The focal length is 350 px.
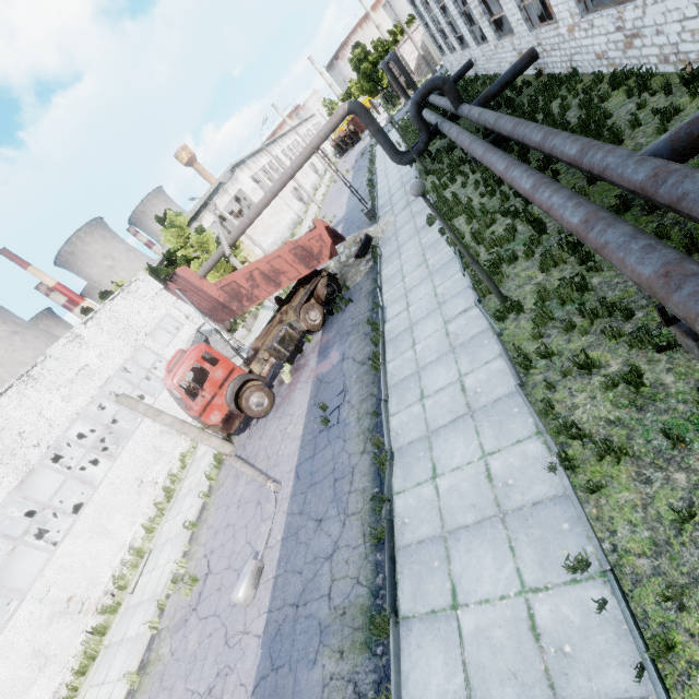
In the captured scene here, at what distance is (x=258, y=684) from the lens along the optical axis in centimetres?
639

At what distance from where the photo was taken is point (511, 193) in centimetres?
1062

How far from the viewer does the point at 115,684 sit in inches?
385

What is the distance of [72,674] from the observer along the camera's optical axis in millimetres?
11148

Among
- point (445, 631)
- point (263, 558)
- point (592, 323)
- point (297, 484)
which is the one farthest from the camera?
point (297, 484)

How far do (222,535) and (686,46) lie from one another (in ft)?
57.0

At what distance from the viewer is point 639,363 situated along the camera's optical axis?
512 cm

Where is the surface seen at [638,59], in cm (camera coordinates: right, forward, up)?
(803, 972, 806)

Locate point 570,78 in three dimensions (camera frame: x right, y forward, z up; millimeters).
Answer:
(8138, 12859, 9986)

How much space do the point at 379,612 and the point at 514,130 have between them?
12.8 metres

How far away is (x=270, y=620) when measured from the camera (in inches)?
281

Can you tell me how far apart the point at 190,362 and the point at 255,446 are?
3834 mm

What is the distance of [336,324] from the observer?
576 inches

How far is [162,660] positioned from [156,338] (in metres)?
28.1

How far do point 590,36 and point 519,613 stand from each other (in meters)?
15.6

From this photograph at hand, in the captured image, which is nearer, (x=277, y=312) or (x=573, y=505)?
(x=573, y=505)

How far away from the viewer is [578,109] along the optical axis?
11.1 m

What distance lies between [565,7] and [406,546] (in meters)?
16.3

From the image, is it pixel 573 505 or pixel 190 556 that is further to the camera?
pixel 190 556

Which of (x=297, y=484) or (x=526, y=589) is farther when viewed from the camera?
(x=297, y=484)

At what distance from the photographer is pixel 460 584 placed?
4992 mm

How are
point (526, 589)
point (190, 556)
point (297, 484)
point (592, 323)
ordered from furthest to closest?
point (190, 556) > point (297, 484) > point (592, 323) > point (526, 589)

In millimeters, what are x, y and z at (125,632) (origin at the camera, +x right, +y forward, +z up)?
(-7200, 11211, -9091)
